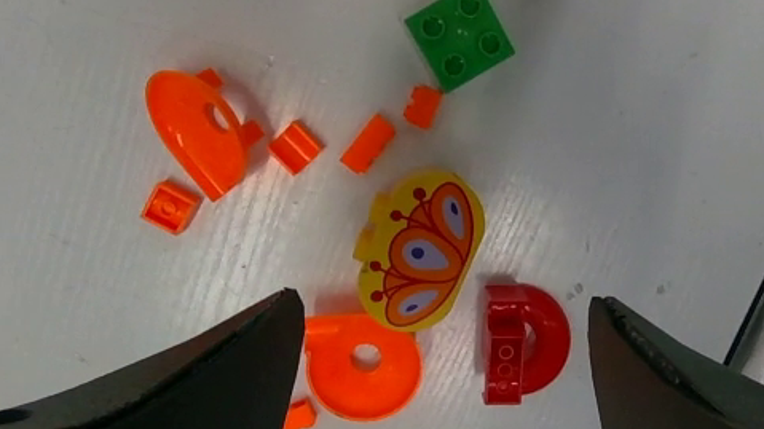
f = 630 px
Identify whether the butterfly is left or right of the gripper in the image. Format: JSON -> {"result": "left"}
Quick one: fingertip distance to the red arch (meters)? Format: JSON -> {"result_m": 0.121}
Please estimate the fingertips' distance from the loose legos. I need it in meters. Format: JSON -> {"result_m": 0.125}
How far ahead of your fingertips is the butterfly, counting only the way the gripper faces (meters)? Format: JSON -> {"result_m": 0.064}
